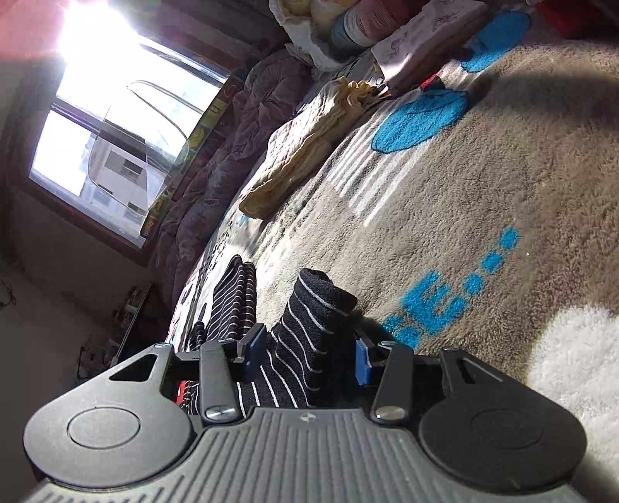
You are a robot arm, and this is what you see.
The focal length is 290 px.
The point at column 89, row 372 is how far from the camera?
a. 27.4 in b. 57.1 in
b.
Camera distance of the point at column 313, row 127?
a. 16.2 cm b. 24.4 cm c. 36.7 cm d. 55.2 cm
c.
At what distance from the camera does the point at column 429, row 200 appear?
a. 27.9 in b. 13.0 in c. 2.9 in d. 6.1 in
d.
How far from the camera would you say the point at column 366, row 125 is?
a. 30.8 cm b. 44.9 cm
a.
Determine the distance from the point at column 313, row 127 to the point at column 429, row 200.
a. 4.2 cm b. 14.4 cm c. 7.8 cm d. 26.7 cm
d.
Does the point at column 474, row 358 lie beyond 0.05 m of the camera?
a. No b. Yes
b.
